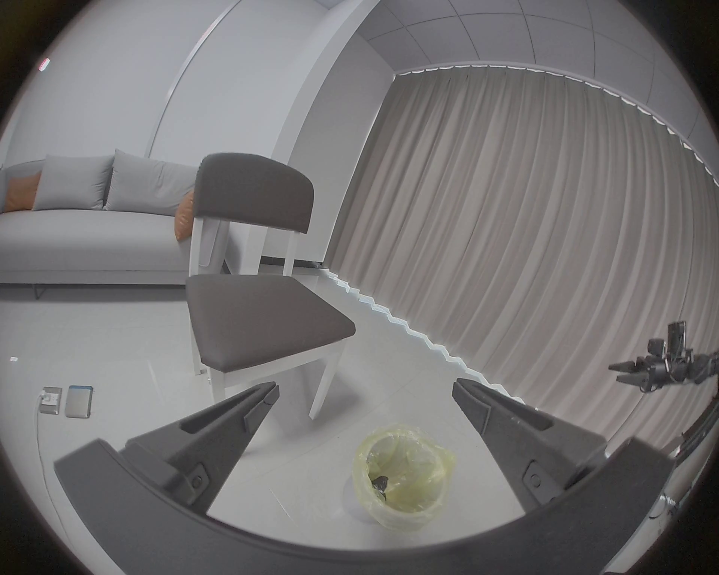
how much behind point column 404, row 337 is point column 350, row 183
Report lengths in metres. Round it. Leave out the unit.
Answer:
0.6
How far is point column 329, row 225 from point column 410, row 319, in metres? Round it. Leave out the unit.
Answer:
1.5
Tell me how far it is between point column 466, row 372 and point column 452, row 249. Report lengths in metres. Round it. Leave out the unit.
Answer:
1.0
